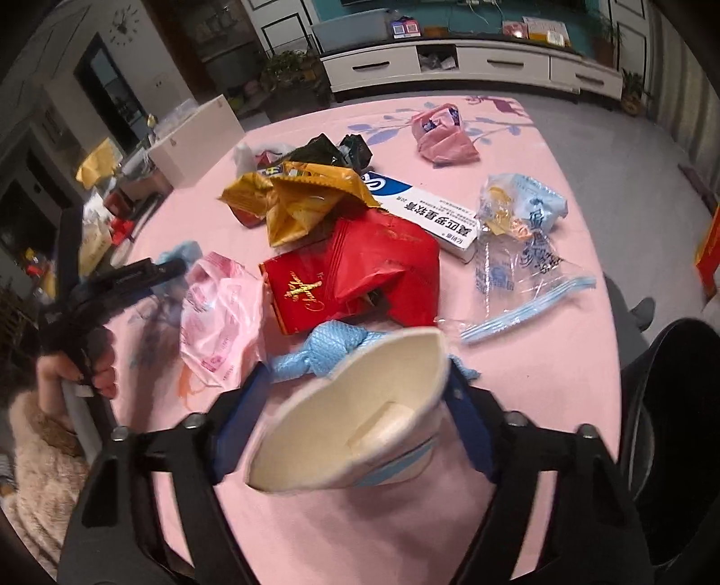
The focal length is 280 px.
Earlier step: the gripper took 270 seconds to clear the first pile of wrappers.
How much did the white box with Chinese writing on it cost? I can't tell its price from the photo.
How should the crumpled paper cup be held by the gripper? Gently but securely, with light pressure.
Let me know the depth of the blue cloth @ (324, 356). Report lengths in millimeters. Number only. 164
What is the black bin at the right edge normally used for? Collecting rubbish.
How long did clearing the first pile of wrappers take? 270 seconds.
